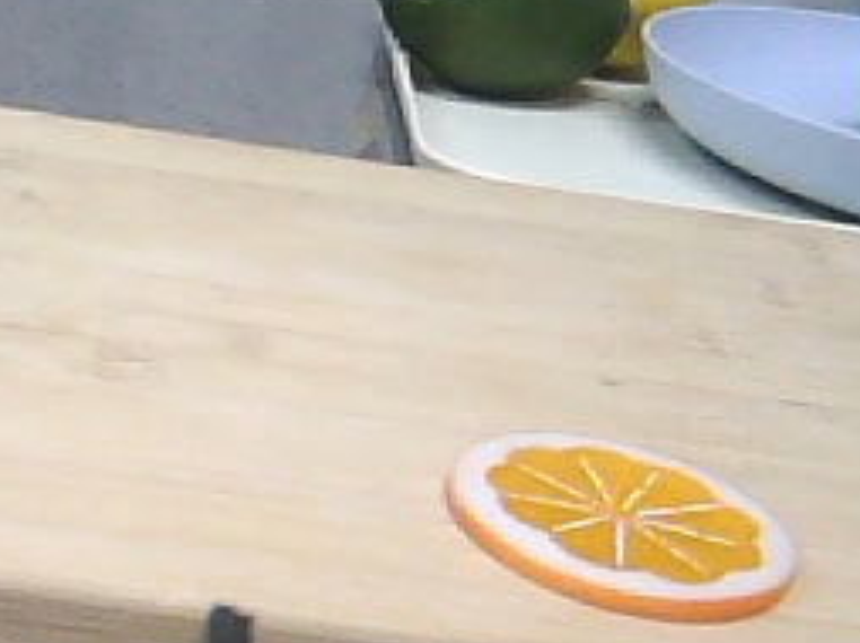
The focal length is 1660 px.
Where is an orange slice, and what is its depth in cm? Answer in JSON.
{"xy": [607, 522], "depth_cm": 28.1}
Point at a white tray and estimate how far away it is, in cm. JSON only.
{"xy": [600, 140], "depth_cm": 57.3}
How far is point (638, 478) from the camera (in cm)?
29.8
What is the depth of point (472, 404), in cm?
32.6
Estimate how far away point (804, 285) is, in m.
0.418
